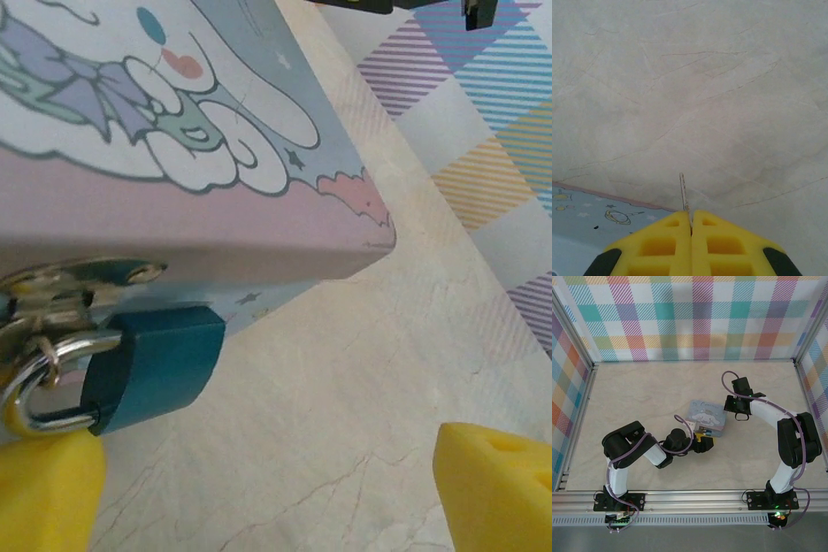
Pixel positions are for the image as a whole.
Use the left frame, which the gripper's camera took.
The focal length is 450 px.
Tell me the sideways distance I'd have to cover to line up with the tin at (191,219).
Left by 0.4in.

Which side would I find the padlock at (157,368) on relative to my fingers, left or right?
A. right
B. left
B

